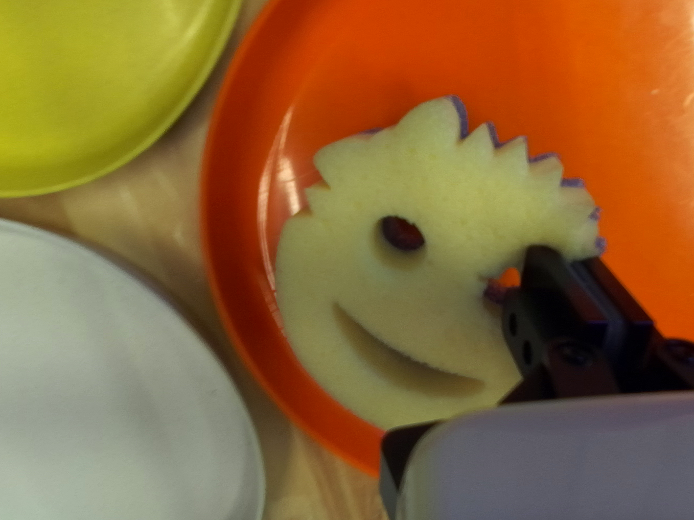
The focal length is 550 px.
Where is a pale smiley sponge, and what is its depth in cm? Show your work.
Location: (389, 316)
Edges: (334, 397), (497, 141)
Apparent span = sqrt((497 - 334)**2 + (397 - 141)**2) = 303 px
Physical span ~ 9.6 cm
Distance from the camera = focal length * physical span / apparent span = 550 * 9.6 / 303 = 17.4 cm
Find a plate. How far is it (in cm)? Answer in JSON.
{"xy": [672, 91], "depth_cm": 19.2}
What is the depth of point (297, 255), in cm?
17.2
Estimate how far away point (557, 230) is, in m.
0.145
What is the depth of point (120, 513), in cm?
32.1
